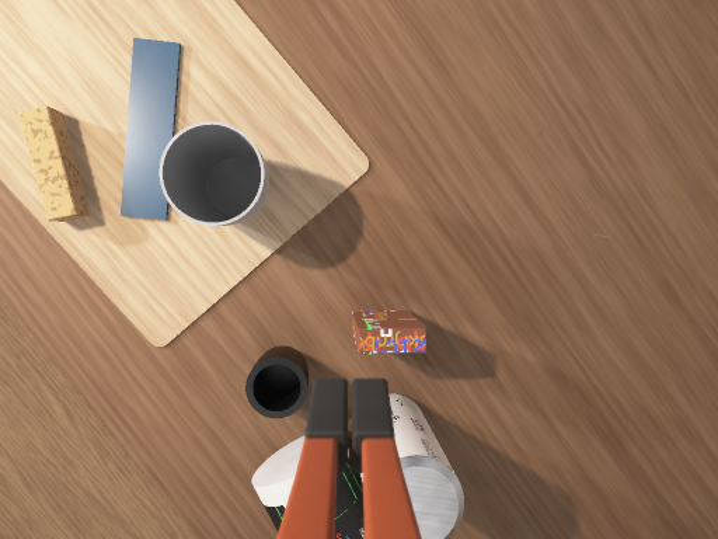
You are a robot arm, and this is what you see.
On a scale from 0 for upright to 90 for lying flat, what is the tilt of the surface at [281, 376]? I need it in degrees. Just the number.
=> 90
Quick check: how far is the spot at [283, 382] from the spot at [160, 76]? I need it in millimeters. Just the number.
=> 238
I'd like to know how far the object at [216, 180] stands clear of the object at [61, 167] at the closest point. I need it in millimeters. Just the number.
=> 79
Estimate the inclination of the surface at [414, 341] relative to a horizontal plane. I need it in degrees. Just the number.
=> 0
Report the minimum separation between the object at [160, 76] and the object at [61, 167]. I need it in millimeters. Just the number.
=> 22
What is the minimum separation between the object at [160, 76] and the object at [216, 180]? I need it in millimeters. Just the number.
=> 23
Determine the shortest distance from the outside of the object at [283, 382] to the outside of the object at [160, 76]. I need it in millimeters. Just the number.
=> 119
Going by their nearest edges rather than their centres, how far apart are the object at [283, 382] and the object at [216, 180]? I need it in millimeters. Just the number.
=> 91
